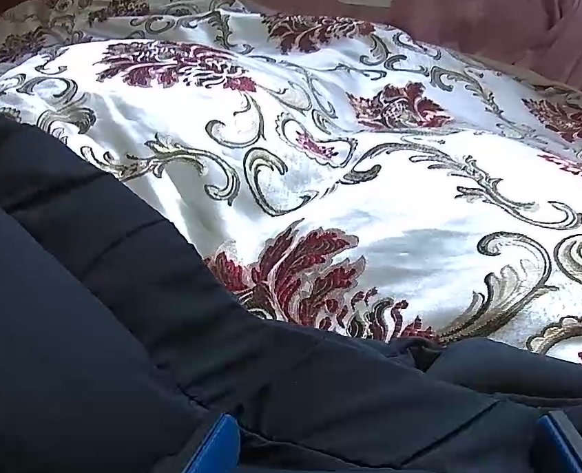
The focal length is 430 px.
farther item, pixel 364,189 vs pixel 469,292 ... pixel 364,189
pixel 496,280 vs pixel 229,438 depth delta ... 3.1in
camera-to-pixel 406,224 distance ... 9.2in
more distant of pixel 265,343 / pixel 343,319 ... pixel 343,319
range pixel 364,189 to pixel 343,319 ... 4.0in
